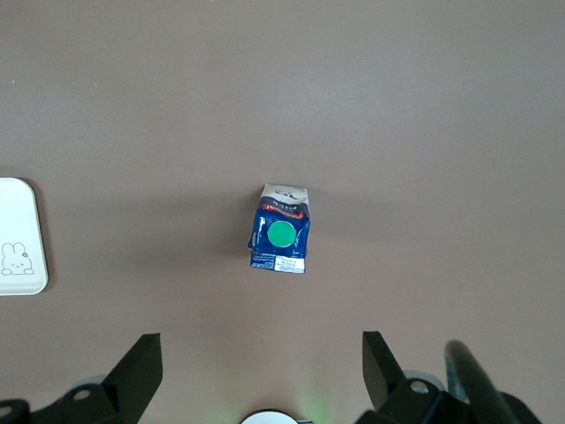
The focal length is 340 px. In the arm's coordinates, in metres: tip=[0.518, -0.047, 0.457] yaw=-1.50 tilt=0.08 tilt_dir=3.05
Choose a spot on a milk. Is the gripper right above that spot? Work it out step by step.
Milk: pixel (280, 229)
Spot straight below the gripper: (276, 219)
Gap right in the image ≈ 0.005 m
Gap up in the image ≈ -0.011 m
Image right, in the arm's axes = (cos(yaw), sin(yaw)) = (cos(-1.50), sin(-1.50)) = (0.071, -0.997)
Image up, in the arm's axes = (-sin(yaw), cos(yaw)) = (0.997, 0.071)
Move = gap right × image right + gap up × image up = 0.005 × (0.071, -0.997) + (-0.011) × (0.997, 0.071) = (-0.011, -0.006) m
Target = tip + move = (0.518, -0.047) + (-0.011, -0.006) = (0.507, -0.053) m
Distance to move = √((-0.011)² + (-0.006)²) = 0.013 m
Lined up (within 0.02 m)? 0.013 < 0.02, so yes
